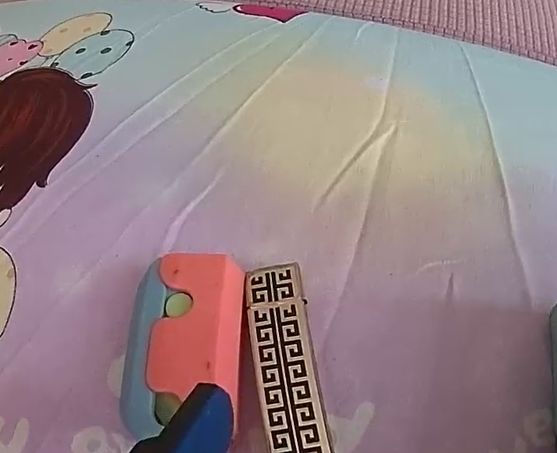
Is it the point at column 408, row 139 or the point at column 195, row 392 that's farther from the camera? Reply in plain English.
The point at column 408, row 139 is the farther one.

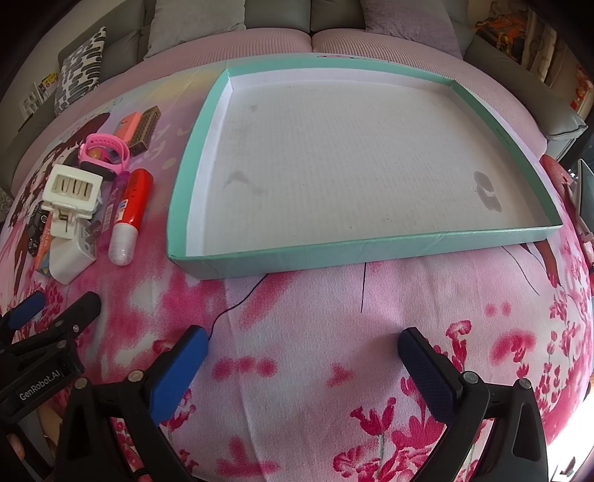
Is it the point at column 250, row 433 or the point at column 290, row 238 that's farther from the camera? Reply in plain English.
The point at column 290, row 238 is the farther one.

